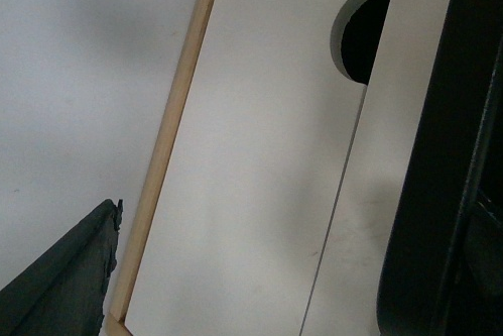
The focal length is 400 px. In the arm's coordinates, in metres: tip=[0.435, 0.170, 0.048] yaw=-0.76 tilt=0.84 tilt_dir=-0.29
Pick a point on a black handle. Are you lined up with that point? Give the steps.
Black handle: at (456, 117)
Spot straight below the gripper: (46, 117)
Gap right in the image ≈ 0.020 m
Gap up in the image ≈ 0.024 m
Image right, in the arm's axes = (cos(yaw), sin(yaw)) = (cos(-0.76), sin(-0.76)) = (0.725, -0.689)
Image up, in the arm's axes = (-sin(yaw), cos(yaw)) = (0.689, 0.725)
Move = gap right × image right + gap up × image up = 0.020 × (0.725, -0.689) + 0.024 × (0.689, 0.725) = (0.031, 0.004) m
Target = tip + move = (0.435, 0.170) + (0.031, 0.004) = (0.466, 0.174) m
Length of the move = √(0.031² + 0.004²) = 0.031 m
Lined up (within 0.02 m)? 0.031 ≥ 0.02, so no
